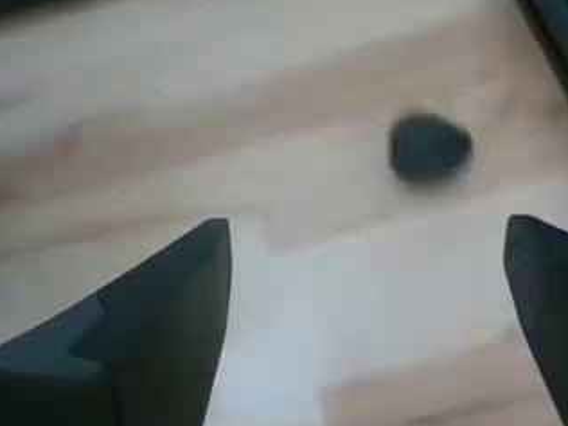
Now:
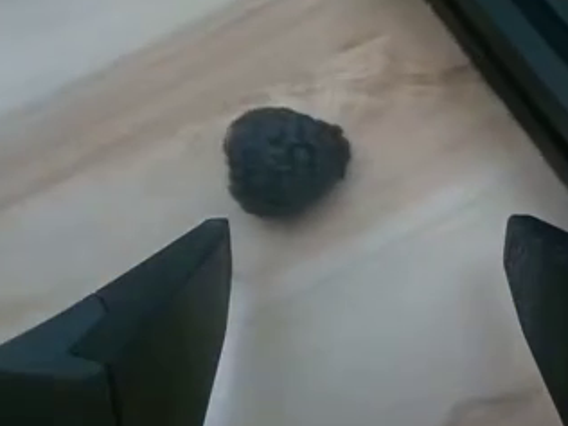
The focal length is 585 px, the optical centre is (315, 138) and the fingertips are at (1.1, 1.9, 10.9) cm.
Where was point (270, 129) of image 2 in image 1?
[419, 128]
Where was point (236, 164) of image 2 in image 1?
[394, 145]
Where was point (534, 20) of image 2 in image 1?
out of view
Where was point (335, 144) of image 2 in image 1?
[462, 145]
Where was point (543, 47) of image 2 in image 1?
out of view
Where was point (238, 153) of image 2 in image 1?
[396, 139]
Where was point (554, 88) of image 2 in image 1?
out of view
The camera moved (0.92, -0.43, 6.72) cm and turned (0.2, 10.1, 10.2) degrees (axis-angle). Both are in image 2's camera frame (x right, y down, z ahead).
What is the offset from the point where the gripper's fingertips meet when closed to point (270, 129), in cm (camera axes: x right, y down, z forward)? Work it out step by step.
In image 1: (419, 128)
Lens distortion: small
Corrected for the turn = (419, 128) rotated by (-0.2, -10.1, -10.2) degrees = (312, 121)
Parallax in x = 312 - 270 = 42 px
Pixels from centre = 312 - 315 = -3 px
Depth = (focal length · move right - pixels from centre · move ahead) / parallax = (585 · 0.92 - (-3) · 6.72) / 42 = (538.2 - (-20.16)) / 42 = 558.36 / 42 = 13.3 cm
Right of the camera = (x - centre x) · depth / focal length = (270 - 315) · 13.3 / 585 = -1.0 cm
Down from the camera = (y - centre y) · depth / focal length = (129 - 138) · 13.3 / 585 = -0.2 cm
From the fingertips = (right, down, depth) - fingertips = (-1.0, -0.2, 13.3) - (1.1, 1.9, 10.9) = (-2.1, -2.1, 2.4) cm
Between the fingers? no
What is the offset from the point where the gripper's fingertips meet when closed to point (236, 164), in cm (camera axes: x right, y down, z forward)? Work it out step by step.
In image 1: (394, 145)
Lens distortion: small
Corrected for the turn = (394, 145) rotated by (-0.2, -10.1, -10.2) degrees = (291, 142)
Parallax in x = 291 - 236 = 55 px
Pixels from centre = 291 - 315 = -24 px
Depth = (focal length · move right - pixels from centre · move ahead) / parallax = (585 · 0.92 - (-24) · 6.72) / 55 = (538.2 - (-161.28)) / 55 = 699.48 / 55 = 12.7 cm
Right of the camera = (x - centre x) · depth / focal length = (236 - 315) · 12.7 / 585 = -1.7 cm
Down from the camera = (y - centre y) · depth / focal length = (164 - 138) · 12.7 / 585 = 0.6 cm
From the fingertips = (right, down, depth) - fingertips = (-1.7, 0.6, 12.7) - (1.1, 1.9, 10.9) = (-2.8, -1.3, 1.8) cm
Between the fingers? no
